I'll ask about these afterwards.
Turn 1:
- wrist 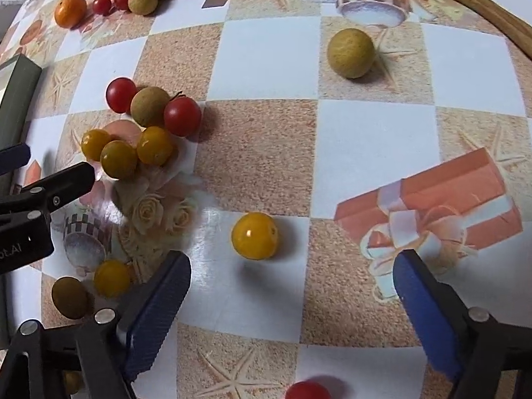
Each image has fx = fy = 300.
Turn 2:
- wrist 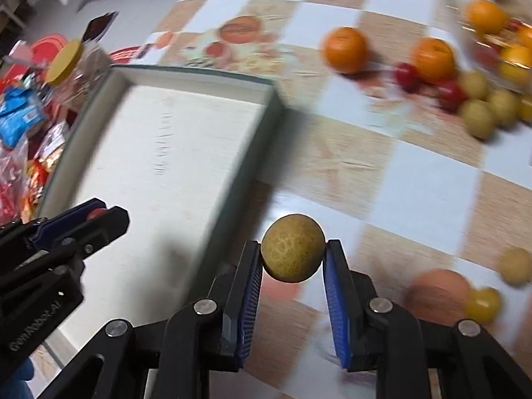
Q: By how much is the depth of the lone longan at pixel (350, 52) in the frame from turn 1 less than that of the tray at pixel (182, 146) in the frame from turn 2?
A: 9.9 cm.
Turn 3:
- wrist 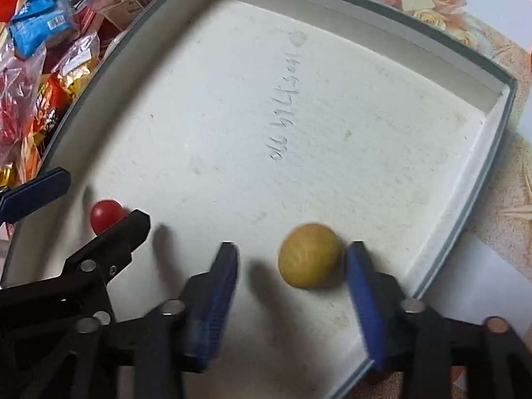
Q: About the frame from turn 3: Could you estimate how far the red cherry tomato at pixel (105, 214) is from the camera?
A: 13.6 cm.
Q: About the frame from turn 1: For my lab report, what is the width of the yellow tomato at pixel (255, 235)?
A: 2.2 cm.
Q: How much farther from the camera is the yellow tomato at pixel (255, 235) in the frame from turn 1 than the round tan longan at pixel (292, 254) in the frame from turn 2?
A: 2.0 cm.
